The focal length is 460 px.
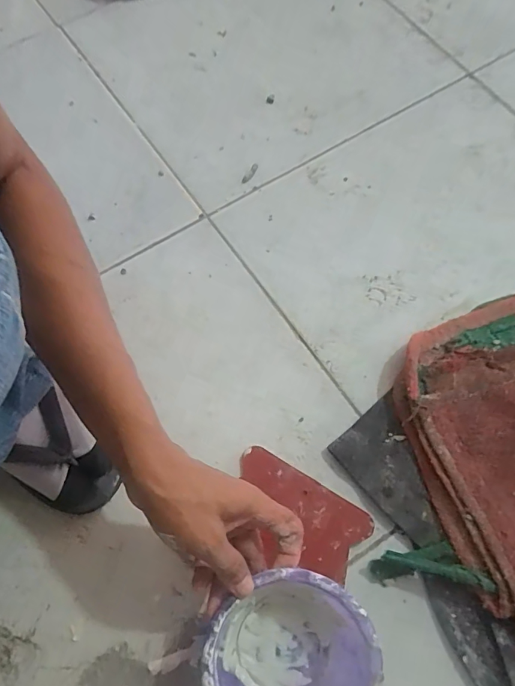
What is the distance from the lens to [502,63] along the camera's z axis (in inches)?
26.12

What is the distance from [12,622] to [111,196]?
47.2 centimetres

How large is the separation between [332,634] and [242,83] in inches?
25.90

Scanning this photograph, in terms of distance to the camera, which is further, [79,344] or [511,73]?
[511,73]

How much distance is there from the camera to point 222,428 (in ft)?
1.488

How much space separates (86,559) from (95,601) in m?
0.039

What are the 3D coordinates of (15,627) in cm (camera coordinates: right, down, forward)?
(-21.7, 25.5, 37.1)

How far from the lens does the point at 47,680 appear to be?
1.156ft

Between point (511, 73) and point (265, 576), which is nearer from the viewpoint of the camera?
point (265, 576)

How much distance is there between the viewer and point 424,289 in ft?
1.714

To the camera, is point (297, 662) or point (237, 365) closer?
point (297, 662)

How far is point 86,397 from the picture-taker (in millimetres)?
320

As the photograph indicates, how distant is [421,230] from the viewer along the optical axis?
0.557m

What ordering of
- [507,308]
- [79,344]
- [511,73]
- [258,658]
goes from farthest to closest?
[511,73] → [507,308] → [258,658] → [79,344]

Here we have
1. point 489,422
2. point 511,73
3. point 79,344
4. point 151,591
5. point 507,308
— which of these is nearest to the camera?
point 79,344

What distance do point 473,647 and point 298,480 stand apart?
204 mm

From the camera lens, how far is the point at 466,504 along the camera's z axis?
1.263 feet

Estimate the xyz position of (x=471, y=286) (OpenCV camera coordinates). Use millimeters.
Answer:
(231, -56, 522)

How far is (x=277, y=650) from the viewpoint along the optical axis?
1.156 feet

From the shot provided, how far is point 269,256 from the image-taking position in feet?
1.778

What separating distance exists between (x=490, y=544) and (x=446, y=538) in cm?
3.6

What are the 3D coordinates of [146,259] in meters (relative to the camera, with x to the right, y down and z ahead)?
(-0.128, -0.090, 0.545)

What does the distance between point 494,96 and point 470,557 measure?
574 mm
